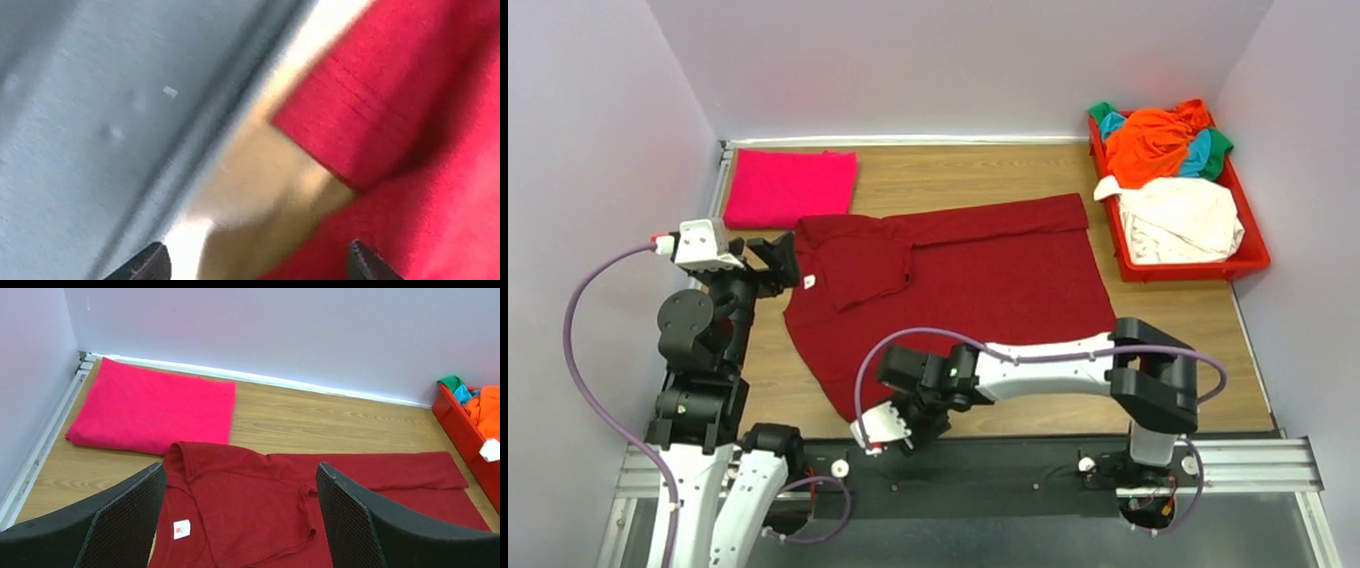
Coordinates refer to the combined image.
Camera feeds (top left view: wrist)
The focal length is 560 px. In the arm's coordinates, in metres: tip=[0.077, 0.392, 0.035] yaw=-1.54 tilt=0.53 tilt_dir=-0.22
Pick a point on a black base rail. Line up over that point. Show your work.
Black base rail: at (36, 54)
Spot straight below the gripper: (245, 214)
Error right in the picture ≈ -0.055 m
Error up in the picture ≈ 0.052 m
Picture right, in the arm's axes = (cos(yaw), sin(yaw)) = (cos(-1.54), sin(-1.54)) = (0.031, -1.000)
Picture up, in the arm's axes = (-sin(yaw), cos(yaw)) = (1.000, 0.031)
Move = error right × picture right + error up × picture up = -0.055 × (0.031, -1.000) + 0.052 × (1.000, 0.031) = (0.050, 0.057) m
Target = tip + move = (0.077, 0.392) + (0.050, 0.057) = (0.127, 0.449) m
Length of the move = √(0.050² + 0.057²) = 0.076 m
Already lined up (within 0.02 m)? 0.076 ≥ 0.02, so no
